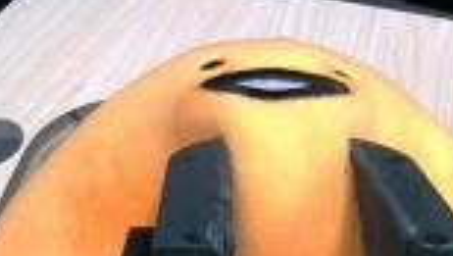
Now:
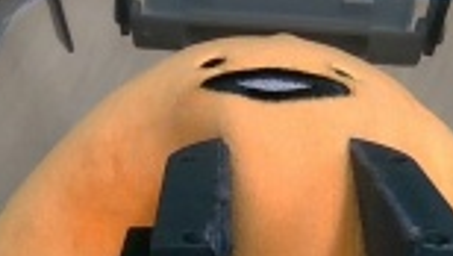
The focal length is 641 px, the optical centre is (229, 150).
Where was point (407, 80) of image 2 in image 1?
hidden
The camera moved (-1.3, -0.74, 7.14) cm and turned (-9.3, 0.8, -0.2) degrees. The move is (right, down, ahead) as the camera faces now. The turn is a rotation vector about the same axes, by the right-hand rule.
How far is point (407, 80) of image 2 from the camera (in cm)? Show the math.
Match in image 1: hidden, so can't triangulate
Depth by eye ~ 20.5 cm
